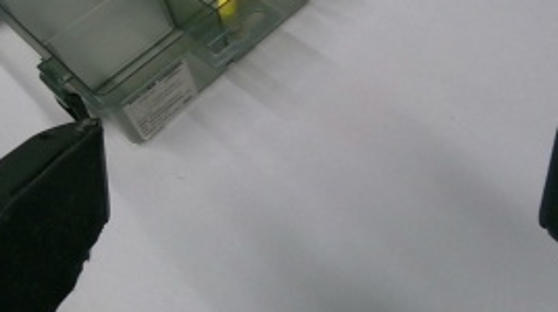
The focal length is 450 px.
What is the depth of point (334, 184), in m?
0.194
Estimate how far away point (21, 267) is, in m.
0.062
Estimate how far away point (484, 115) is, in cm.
20.5
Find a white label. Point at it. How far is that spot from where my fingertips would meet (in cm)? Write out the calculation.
Where the fingertips would meet: pixel (314, 126), depth ~ 11.2 cm
White label: pixel (169, 94), depth ~ 20.9 cm
Ahead = object depth - fingertip depth = 20.9 - 11.2 = 9.7 cm
Right of the fingertips ~ -5.9 cm
Down from the fingertips ~ -0.9 cm
Total distance = sqrt(ahead**2 + right**2 + down**2) = sqrt(9.7**2 + (-5.9)**2 + (-0.9)**2) = 11.4 cm
